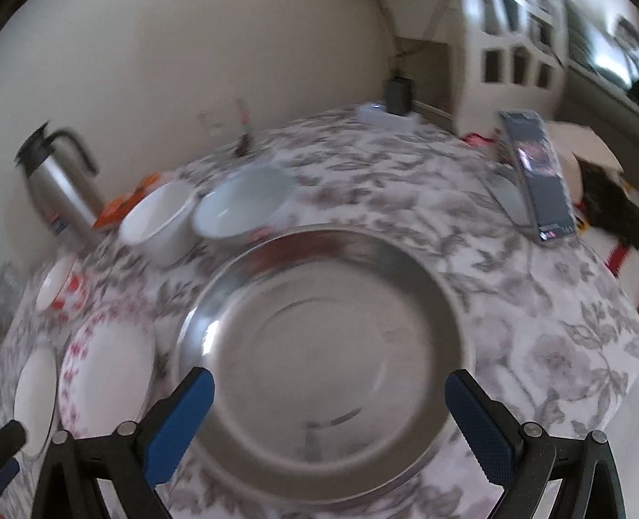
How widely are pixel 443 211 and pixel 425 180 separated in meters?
0.06

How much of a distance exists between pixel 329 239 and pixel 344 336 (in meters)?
0.09

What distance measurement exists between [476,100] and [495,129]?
0.08m

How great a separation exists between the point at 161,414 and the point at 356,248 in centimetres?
21.3

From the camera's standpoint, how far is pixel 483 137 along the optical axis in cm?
41.0

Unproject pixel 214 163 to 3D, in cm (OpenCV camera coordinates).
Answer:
(-20.1, -18.8, 48.6)

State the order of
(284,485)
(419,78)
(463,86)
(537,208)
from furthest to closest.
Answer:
1. (419,78)
2. (463,86)
3. (537,208)
4. (284,485)

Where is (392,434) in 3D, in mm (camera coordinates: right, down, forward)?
(52, 122, 162)

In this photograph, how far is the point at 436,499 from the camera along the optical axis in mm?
122

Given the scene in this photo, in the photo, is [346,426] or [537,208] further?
[537,208]

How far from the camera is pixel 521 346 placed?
180 mm

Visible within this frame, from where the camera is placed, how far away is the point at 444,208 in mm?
297

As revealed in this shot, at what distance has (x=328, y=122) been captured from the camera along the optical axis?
1.678 feet

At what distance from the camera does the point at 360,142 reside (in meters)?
0.43

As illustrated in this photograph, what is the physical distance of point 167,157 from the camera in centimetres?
52.4

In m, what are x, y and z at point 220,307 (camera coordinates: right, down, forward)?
(-0.093, 0.043, 0.245)

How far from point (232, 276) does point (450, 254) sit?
0.21 meters

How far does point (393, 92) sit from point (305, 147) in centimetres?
18.1

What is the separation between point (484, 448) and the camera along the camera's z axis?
6.0 centimetres

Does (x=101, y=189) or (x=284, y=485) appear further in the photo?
(x=101, y=189)

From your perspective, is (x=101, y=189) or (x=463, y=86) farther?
(x=101, y=189)

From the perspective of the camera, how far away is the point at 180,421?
0.232 feet

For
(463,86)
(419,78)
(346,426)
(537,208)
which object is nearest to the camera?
(346,426)
